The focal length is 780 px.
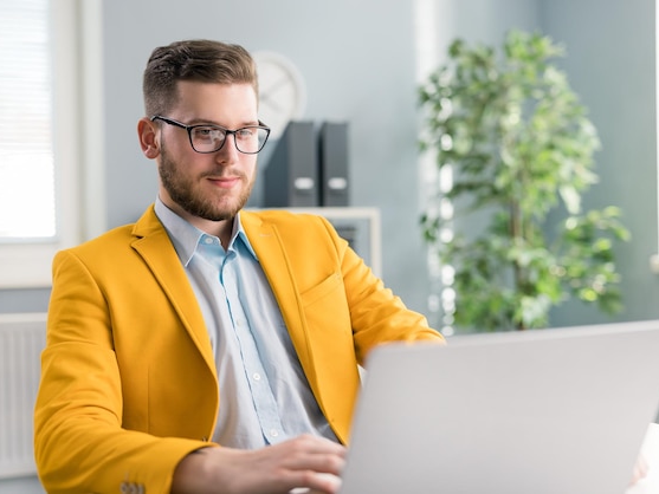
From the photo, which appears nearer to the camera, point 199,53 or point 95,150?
point 199,53

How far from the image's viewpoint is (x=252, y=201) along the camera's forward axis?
3171 millimetres

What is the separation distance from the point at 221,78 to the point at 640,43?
7.82 ft

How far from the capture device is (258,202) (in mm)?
3146

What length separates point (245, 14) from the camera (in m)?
3.15

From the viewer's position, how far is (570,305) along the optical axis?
3.59 meters

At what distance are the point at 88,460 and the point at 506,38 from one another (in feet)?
10.1

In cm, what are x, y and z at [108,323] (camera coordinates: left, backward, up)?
(34, -120, -12)

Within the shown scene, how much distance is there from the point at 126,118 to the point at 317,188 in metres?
0.81

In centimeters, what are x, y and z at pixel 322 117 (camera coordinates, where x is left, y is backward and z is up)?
(3, -326, 54)

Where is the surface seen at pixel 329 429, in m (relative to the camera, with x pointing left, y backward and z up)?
(0.00, -1.31, -0.31)

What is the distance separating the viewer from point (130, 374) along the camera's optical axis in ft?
3.87

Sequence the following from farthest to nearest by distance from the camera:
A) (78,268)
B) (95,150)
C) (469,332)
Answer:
(469,332)
(95,150)
(78,268)

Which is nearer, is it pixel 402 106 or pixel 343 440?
pixel 343 440

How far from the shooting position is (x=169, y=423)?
1.19 m

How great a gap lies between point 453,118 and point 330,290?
1.83 metres

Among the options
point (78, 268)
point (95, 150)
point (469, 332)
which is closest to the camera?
point (78, 268)

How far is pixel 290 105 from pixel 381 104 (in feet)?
1.46

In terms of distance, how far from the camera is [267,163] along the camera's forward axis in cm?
310

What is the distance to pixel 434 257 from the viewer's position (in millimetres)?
3453

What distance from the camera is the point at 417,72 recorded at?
344cm

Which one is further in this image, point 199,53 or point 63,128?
point 63,128

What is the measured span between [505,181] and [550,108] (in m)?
0.37
